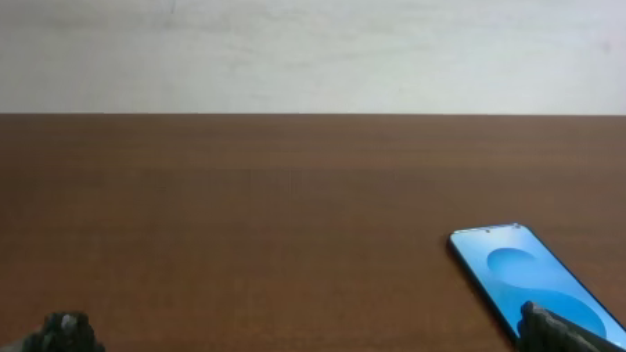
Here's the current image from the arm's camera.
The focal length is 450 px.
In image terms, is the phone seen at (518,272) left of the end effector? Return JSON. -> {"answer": false}
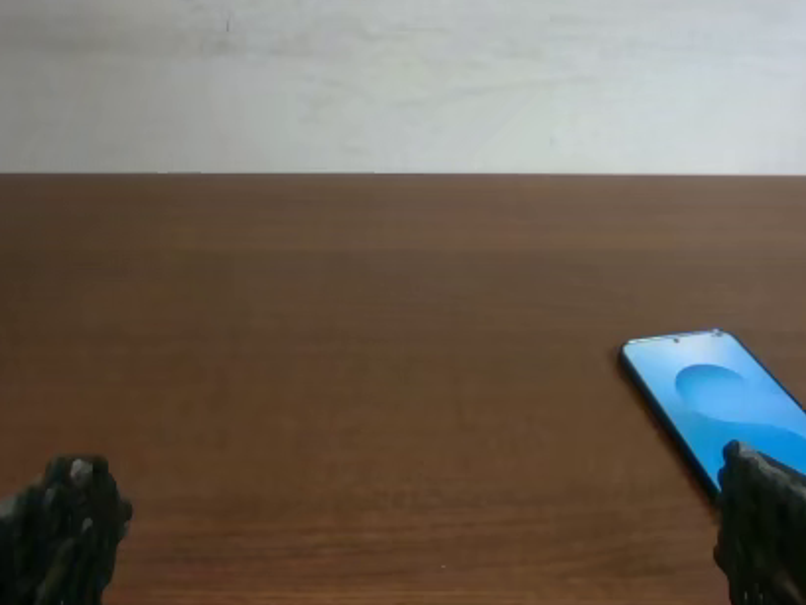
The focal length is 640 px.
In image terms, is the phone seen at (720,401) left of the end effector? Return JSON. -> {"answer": false}
